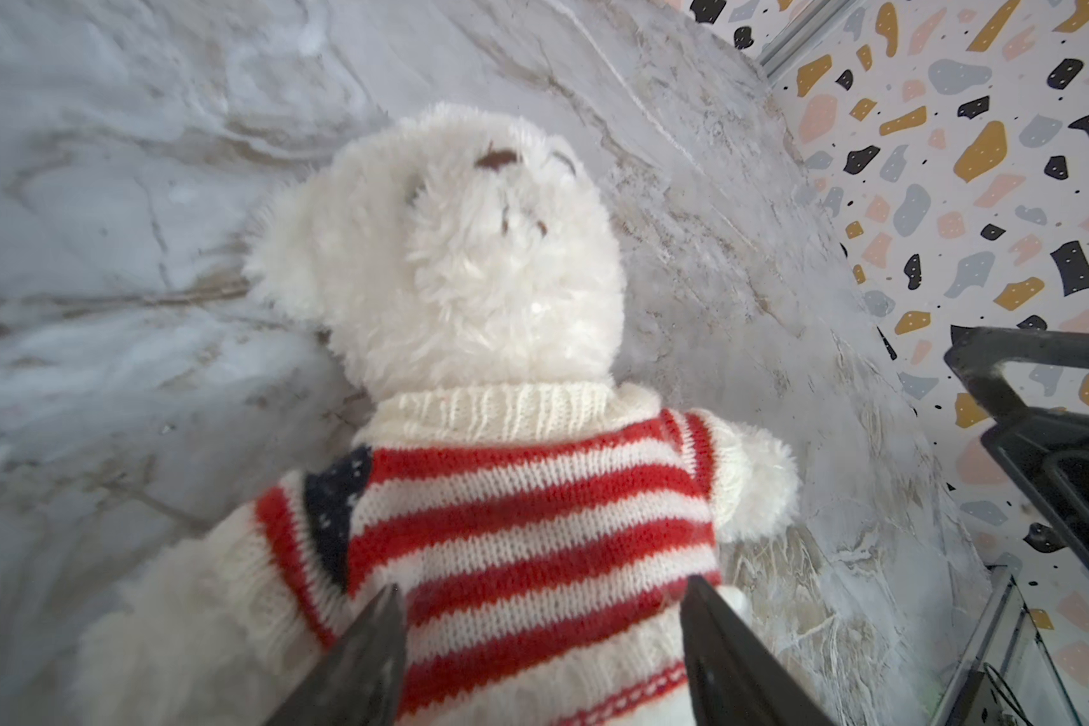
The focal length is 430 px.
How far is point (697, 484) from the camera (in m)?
0.15
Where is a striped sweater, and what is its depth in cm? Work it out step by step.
Pixel: (531, 510)
Edge pixels: (219, 554), (716, 554)
Size in pixels = 716 - 219 = 497 px
Real size ≈ 13.2 cm
Distance from the camera = focal length * real size / size in pixels = 430 * 13.2 / 497 = 11.4 cm
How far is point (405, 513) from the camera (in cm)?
10.7
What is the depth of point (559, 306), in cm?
13.1
